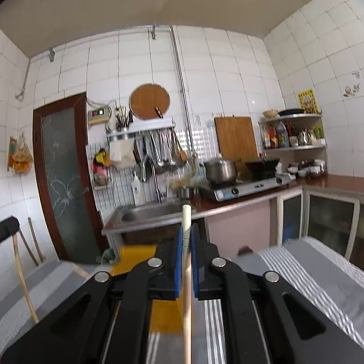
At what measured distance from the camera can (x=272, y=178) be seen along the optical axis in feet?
3.964

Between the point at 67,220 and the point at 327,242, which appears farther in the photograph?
the point at 67,220

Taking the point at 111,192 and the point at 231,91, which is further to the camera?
the point at 231,91

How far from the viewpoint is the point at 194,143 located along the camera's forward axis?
5.002ft

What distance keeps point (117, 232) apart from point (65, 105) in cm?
132.6

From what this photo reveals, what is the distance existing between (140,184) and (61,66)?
1.589m

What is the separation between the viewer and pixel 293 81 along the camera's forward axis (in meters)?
1.487

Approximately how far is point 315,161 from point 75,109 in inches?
95.49

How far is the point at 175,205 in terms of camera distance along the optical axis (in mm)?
1258

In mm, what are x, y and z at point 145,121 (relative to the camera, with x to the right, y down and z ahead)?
(-319, -518, 1405)

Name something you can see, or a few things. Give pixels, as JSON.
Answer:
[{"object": "pale chopstick", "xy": [187, 302]}]

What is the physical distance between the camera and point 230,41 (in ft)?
5.070

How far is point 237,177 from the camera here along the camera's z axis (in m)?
1.419

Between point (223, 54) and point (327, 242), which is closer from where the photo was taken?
point (327, 242)

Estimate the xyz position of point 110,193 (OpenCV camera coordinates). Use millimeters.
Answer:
(-631, 103, 1424)

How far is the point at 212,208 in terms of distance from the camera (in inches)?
40.74

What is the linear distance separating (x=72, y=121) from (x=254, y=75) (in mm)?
2030

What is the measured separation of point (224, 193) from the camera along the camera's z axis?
1094 mm
